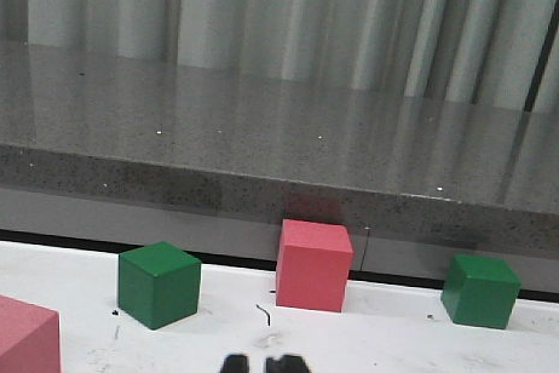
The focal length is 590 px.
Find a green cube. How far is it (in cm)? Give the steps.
Location: (157, 288)
Endpoints: (159, 242), (159, 327)
Apparent size = 327 − 242 = 85 px
Physical size ≈ 7.1 cm
Depth = focal length × physical size / apparent size = 590 × 7.1 / 85 = 49.3 cm
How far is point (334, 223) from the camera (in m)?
0.566
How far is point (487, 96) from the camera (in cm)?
116.1
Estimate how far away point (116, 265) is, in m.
0.554
